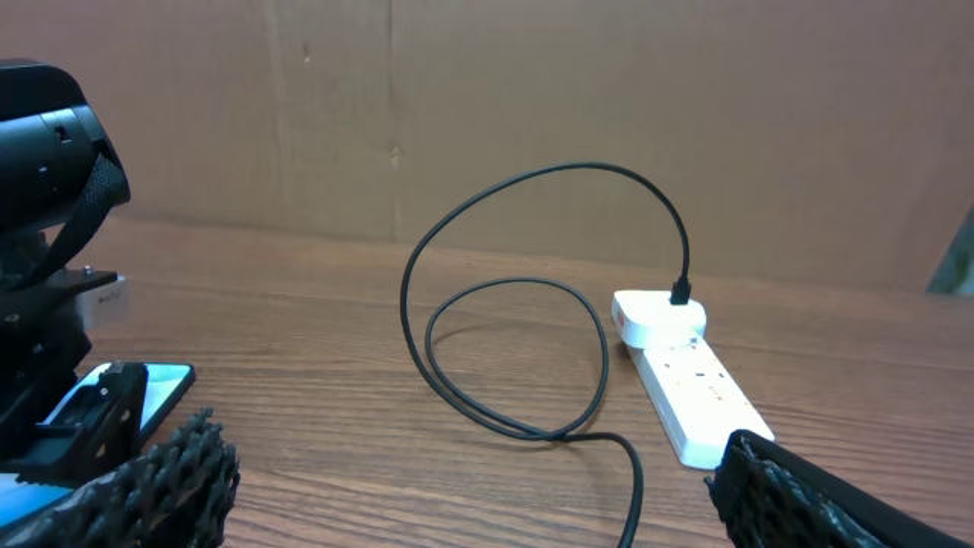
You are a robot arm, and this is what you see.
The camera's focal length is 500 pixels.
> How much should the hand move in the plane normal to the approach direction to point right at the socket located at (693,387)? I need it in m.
right by 0.154, down by 0.158
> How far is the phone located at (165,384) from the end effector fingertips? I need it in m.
0.357
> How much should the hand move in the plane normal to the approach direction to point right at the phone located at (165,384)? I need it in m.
left by 0.235, down by 0.154
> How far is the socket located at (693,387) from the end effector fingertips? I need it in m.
0.315
